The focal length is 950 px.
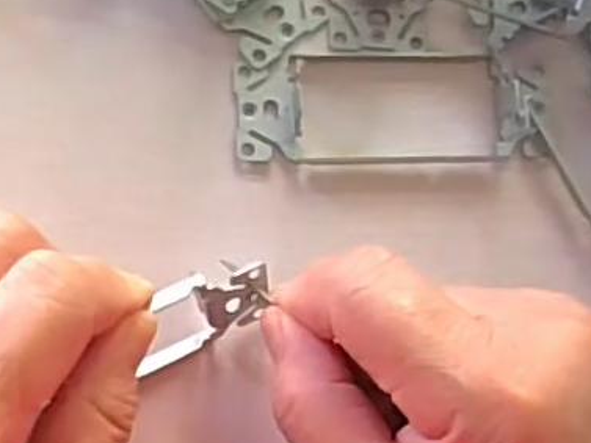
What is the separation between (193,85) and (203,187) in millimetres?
33

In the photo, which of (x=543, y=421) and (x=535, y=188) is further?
(x=535, y=188)

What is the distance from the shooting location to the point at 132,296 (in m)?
0.245

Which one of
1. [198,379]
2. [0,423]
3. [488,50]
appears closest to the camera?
[0,423]

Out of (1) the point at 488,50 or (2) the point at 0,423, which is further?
(1) the point at 488,50

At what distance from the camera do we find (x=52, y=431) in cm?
23.8

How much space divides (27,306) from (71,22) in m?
0.122

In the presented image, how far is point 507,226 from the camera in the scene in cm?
31.9

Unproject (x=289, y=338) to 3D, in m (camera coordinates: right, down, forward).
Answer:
(-0.002, 0.032, 0.260)

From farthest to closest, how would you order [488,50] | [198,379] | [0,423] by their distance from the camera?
1. [488,50]
2. [198,379]
3. [0,423]

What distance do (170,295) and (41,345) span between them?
0.055 metres

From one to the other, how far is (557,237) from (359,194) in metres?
0.069

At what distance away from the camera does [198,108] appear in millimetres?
306

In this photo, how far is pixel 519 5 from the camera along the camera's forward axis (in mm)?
328

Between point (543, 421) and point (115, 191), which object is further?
point (115, 191)

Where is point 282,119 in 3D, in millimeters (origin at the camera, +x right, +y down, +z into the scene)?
(-4, -33, 308)

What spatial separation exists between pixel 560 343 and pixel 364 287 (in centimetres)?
4.9

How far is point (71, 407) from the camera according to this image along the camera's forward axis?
240 millimetres

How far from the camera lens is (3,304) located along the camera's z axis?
21.7 centimetres

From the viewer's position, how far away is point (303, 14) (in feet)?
1.036

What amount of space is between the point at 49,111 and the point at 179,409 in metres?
0.103

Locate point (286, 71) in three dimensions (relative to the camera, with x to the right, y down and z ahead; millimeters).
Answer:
(-3, -49, 312)

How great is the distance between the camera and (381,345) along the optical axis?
0.228m
